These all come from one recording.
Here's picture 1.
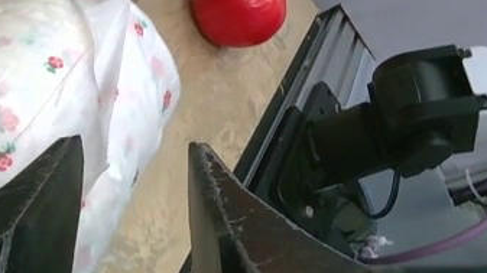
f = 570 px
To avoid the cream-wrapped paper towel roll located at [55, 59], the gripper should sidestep right.
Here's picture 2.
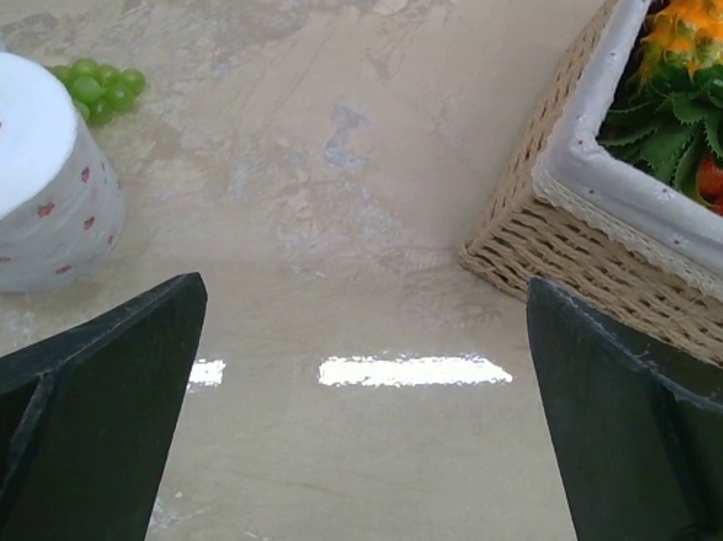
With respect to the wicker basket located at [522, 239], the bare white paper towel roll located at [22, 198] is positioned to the left in the frame.
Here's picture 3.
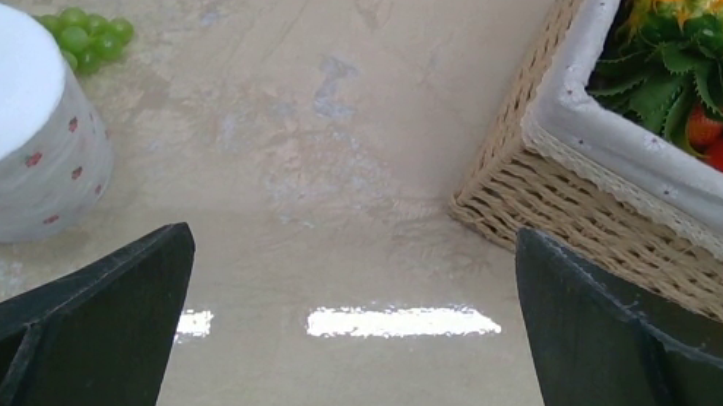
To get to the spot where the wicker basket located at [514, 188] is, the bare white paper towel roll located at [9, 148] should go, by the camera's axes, 10.5 in right, 1.0 in down and 3.1 in forward.
